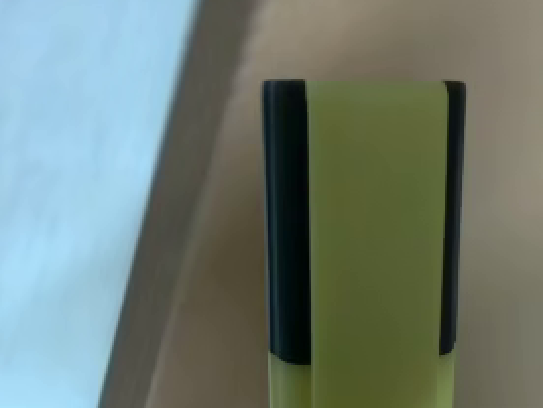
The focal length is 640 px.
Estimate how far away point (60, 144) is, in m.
0.388
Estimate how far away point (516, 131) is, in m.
0.200
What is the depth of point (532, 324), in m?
0.192
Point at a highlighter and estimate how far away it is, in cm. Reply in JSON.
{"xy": [361, 138], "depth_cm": 7.1}
